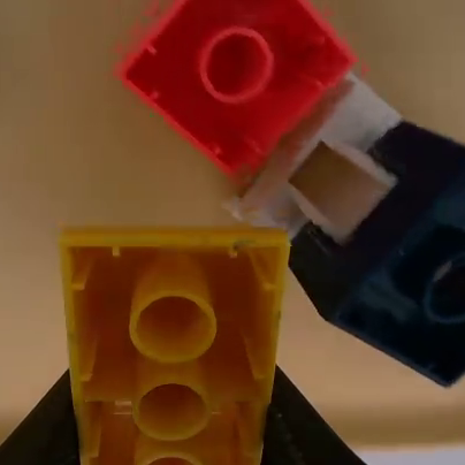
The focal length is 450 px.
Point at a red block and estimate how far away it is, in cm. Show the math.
Position in the image: (286, 52)
Opposite edges: (177, 0), (305, 114)
Apparent size = √((305 − 177)² + (114 − 0)²) = 171 px
Physical size ≈ 3.2 cm
Depth = focal length × physical size ÷ apparent size = 450 × 3.2 ÷ 171 = 8.4 cm
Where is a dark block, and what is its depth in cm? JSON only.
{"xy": [429, 246], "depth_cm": 7.6}
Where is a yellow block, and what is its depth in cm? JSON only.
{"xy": [173, 374], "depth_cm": 7.1}
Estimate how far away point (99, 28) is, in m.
0.098
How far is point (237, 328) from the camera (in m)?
0.077
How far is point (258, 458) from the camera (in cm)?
7.6
